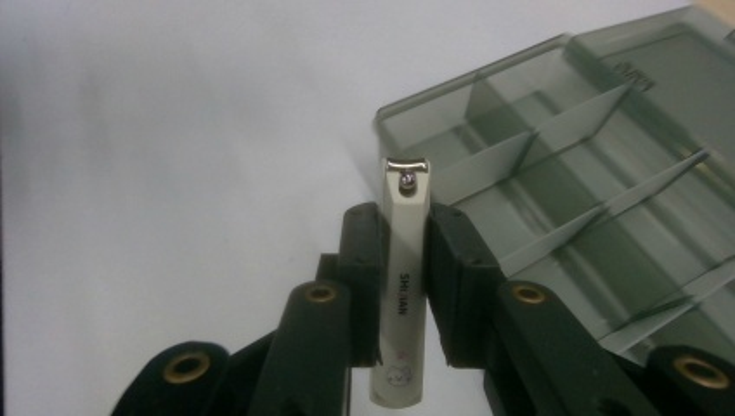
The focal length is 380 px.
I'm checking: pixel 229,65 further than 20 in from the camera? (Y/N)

N

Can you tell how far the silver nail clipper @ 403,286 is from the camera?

3.5 in

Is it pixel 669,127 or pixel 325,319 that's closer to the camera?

Pixel 325,319

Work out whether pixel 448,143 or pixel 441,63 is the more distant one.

Pixel 441,63

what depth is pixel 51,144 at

9.6 in

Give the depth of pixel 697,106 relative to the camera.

9.5 in

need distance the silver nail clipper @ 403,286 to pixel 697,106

10.6 in

